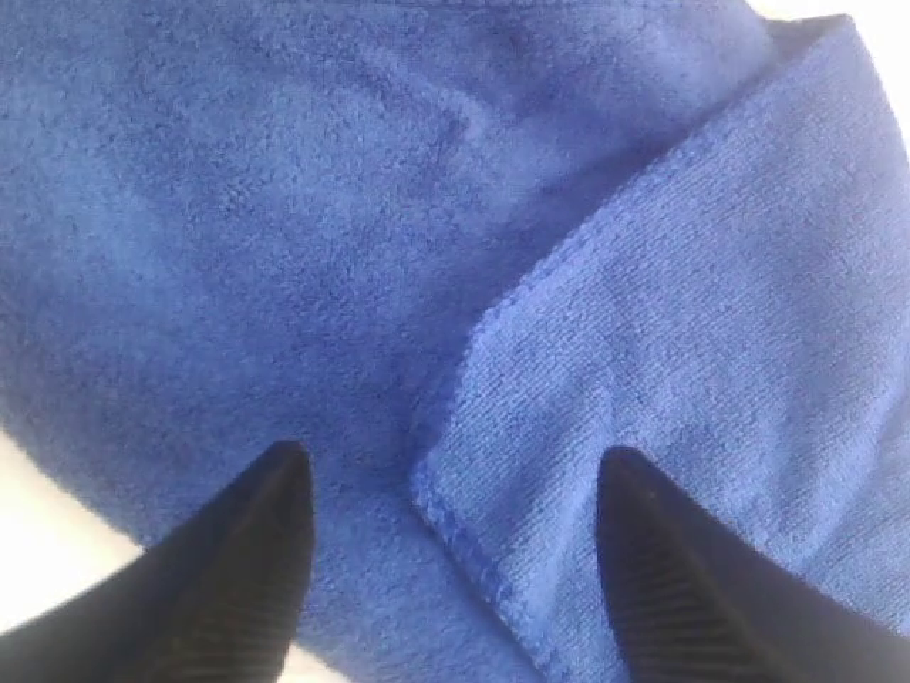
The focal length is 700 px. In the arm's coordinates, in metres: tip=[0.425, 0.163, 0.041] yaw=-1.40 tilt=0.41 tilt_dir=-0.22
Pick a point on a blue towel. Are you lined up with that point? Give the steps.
Blue towel: at (469, 245)
Where the gripper would land: (432, 475)
Gap right in the picture ≈ 0.008 m
Gap up in the picture ≈ 0.046 m
Picture right, in the arm's axes = (cos(yaw), sin(yaw)) = (cos(-1.40), sin(-1.40)) = (0.170, -0.985)
Picture up, in the arm's axes = (-sin(yaw), cos(yaw)) = (0.985, 0.170)
Move = gap right · picture right + gap up · picture up = 0.008 · (0.170, -0.985) + 0.046 · (0.985, 0.170) = (0.047, 0.000) m
Target = tip + move = (0.425, 0.163) + (0.047, 0.000) = (0.472, 0.163) m
Length of the move = √(0.047² + 0.000²) = 0.047 m
Lined up (within 0.02 m)? 0.047 ≥ 0.02, so no
